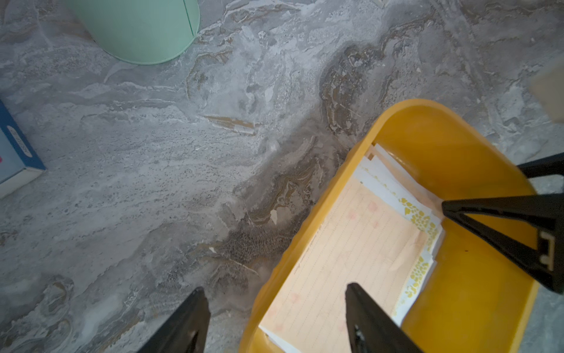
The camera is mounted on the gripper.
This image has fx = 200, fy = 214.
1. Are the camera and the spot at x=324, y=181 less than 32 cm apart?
yes
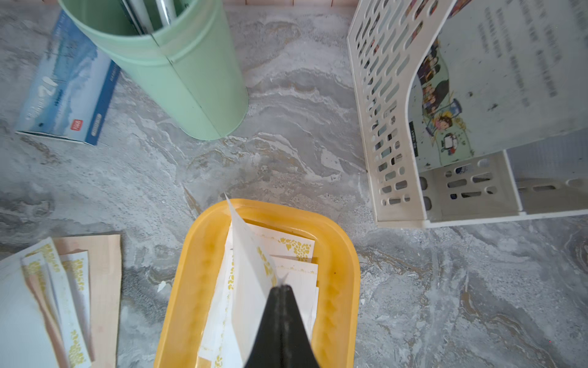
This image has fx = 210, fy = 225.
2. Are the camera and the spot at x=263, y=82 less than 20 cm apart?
no
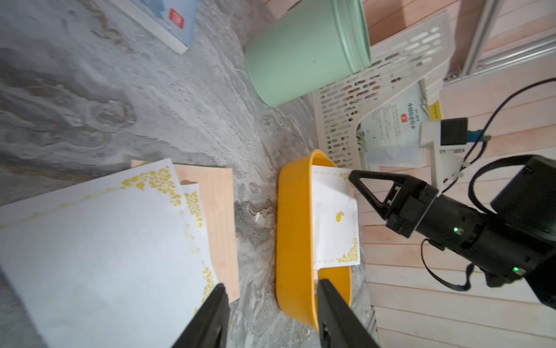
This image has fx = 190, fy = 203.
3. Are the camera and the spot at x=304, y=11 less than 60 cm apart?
yes
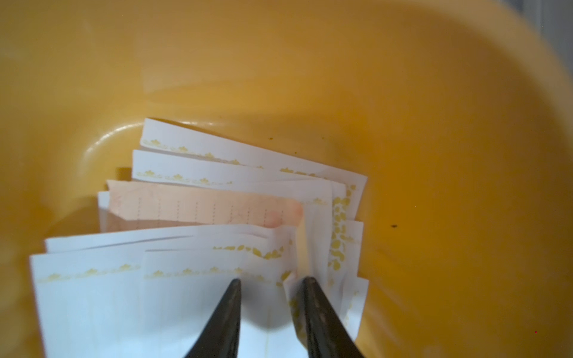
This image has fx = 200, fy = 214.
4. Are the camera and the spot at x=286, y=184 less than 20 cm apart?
yes
